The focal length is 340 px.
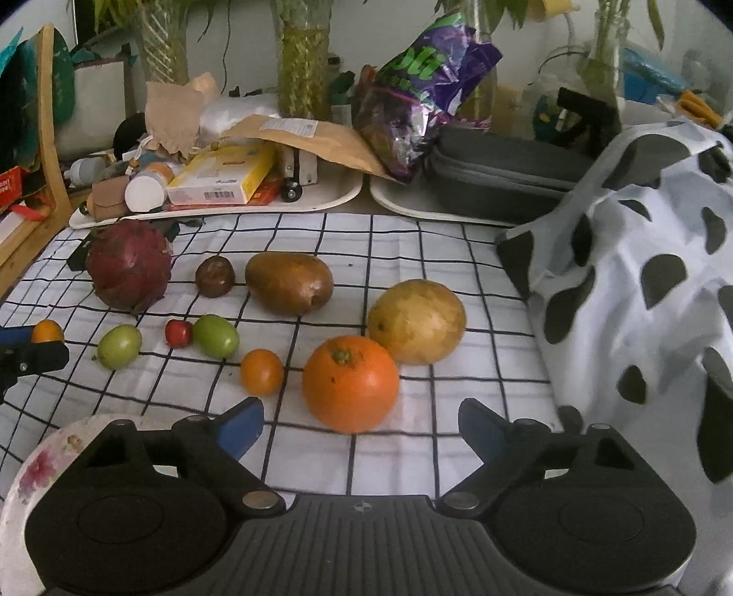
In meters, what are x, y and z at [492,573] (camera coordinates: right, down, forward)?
(0.019, 0.037, 0.037)

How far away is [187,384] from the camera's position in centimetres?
20.5

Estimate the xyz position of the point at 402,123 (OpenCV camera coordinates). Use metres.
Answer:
(0.042, -0.209, 0.323)

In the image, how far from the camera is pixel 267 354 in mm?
199

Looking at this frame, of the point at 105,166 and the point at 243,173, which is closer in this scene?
the point at 243,173

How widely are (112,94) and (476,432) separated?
109.9 centimetres

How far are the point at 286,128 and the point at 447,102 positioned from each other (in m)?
0.18

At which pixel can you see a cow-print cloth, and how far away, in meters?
(642, 298), 0.178 meters

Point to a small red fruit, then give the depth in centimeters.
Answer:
[179, 332], 21.7 centimeters

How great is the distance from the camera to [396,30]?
65.8 cm

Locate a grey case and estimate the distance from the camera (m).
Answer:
(504, 179), 0.272 m

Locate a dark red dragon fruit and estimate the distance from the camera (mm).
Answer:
(128, 263), 209 mm

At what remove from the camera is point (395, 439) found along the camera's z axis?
18.3 centimetres

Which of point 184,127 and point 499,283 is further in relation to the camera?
point 184,127

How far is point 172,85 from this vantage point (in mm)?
334

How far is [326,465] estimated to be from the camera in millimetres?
173

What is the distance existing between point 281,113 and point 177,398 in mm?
385

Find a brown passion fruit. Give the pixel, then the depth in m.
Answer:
(214, 276), 0.253 m

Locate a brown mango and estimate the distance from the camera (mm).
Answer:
(289, 282), 226 mm

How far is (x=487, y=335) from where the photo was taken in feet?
0.77

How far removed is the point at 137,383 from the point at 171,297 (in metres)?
0.09

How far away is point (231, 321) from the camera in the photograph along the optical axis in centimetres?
24.4

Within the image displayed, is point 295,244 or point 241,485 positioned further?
point 295,244
